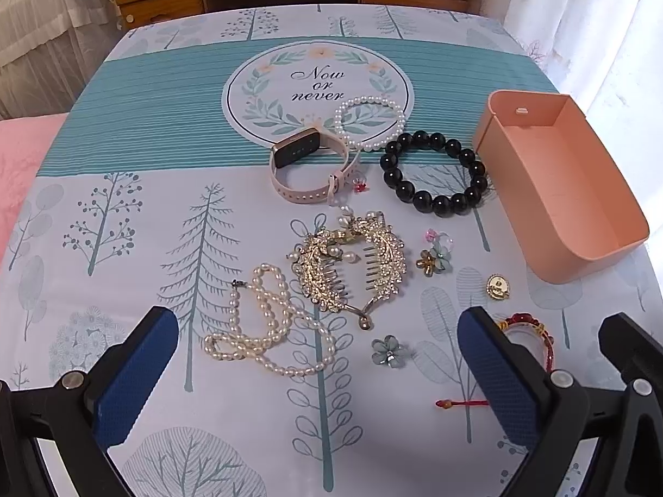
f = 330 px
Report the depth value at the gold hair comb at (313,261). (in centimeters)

22.7

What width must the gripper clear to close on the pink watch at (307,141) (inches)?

2.5

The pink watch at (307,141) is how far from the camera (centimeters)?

27.1

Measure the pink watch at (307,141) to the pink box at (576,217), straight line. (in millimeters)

261

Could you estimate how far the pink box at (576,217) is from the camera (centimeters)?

24.6

